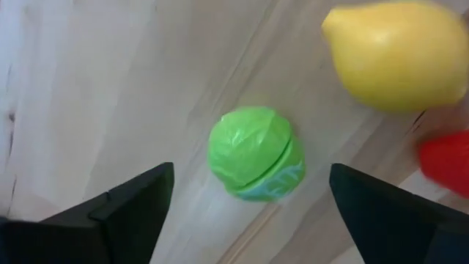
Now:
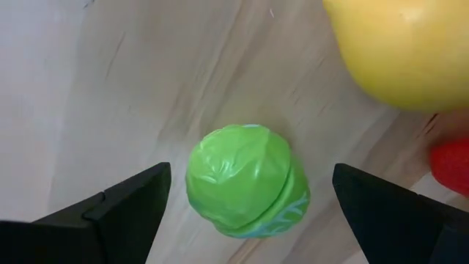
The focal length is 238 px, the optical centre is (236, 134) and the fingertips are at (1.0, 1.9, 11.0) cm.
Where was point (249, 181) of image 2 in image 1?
[255, 145]
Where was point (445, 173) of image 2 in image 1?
[433, 169]
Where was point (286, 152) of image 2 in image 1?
[288, 128]
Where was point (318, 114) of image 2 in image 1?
[317, 109]
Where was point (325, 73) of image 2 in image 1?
[324, 76]
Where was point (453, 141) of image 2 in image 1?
[437, 139]
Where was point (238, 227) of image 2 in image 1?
[245, 184]
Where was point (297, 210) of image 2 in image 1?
[293, 175]
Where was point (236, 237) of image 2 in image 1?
[243, 197]
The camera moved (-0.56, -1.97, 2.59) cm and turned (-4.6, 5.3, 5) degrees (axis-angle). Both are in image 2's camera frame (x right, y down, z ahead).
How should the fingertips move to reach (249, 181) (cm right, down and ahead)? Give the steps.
In image 1: (255, 145)
Lens distortion: small
Without the rotation = (255, 145) rotated by (4.6, -5.3, -5) degrees = (233, 125)
Shift in y = 125 - 181 = -56 px
Pixels from centre = 125 - 134 = -9 px
Depth = (focal length * move down - pixels from centre * move ahead) / shift = (238 * (-1.97) - (-9) * 2.59) / (-56) = (-468.86 - (-23.31)) / (-56) = -445.55 / (-56) = 8.0 cm
Right of the camera = (x - centre x) * depth / focal length = (249 - 236) * 8.0 / 238 = 0.4 cm
Down from the camera = (y - centre y) * depth / focal length = (181 - 134) * 8.0 / 238 = 1.6 cm
From the fingertips = (right, down, depth) - fingertips = (0.4, 1.6, 8.0) - (1.0, 1.9, 11.0) = (-0.6, -0.3, -3.0) cm
Between the fingers? maybe
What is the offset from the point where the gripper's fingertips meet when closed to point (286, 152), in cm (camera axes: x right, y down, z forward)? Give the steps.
In image 1: (288, 128)
Lens distortion: small
Without the rotation = (288, 128) rotated by (4.6, -5.3, -5) degrees = (264, 106)
Shift in y = 106 - 152 = -46 px
Pixels from centre = 106 - 134 = -28 px
Depth = (focal length * move down - pixels from centre * move ahead) / shift = (238 * (-1.97) - (-28) * 2.59) / (-46) = (-468.86 - (-72.52)) / (-46) = -396.34 / (-46) = 8.6 cm
Right of the camera = (x - centre x) * depth / focal length = (286 - 236) * 8.6 / 238 = 1.8 cm
Down from the camera = (y - centre y) * depth / focal length = (152 - 134) * 8.6 / 238 = 0.7 cm
From the fingertips = (right, down, depth) - fingertips = (1.8, 0.7, 8.6) - (1.0, 1.9, 11.0) = (0.8, -1.2, -2.4) cm
Between the fingers? no
